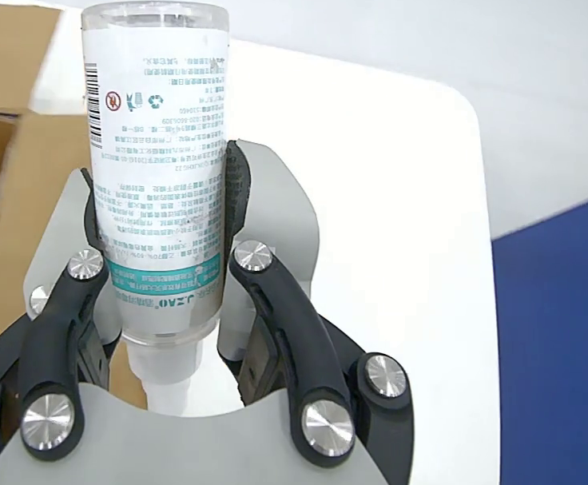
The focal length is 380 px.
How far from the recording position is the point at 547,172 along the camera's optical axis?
1379mm

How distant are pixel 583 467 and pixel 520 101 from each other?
1166 millimetres

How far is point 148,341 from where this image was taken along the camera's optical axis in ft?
0.378

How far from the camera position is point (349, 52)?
1342mm

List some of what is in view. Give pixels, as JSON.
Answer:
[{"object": "clear bottle", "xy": [156, 152]}]

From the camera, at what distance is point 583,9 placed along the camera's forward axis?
1695 mm

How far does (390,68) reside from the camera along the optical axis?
136.0 centimetres

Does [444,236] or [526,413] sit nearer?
[444,236]

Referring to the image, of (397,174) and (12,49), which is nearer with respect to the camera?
(12,49)

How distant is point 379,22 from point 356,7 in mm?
106

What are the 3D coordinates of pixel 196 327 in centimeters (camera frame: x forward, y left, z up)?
(11.9, 3.1, -2.6)

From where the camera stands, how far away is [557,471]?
745mm

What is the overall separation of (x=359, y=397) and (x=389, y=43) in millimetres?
1543

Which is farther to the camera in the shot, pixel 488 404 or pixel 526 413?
pixel 526 413

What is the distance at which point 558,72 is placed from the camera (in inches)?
60.44

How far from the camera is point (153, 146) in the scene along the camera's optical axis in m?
0.090

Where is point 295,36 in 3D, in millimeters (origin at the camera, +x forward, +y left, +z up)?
(1307, -5, 726)

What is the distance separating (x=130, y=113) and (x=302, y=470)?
0.261 ft
